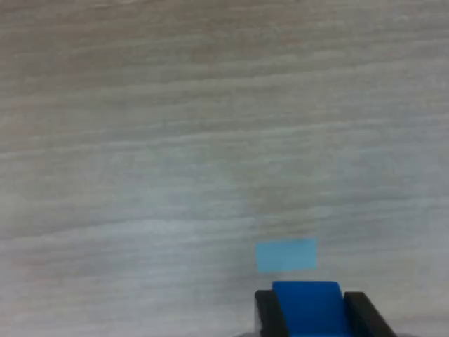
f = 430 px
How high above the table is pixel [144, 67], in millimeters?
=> 0 millimetres
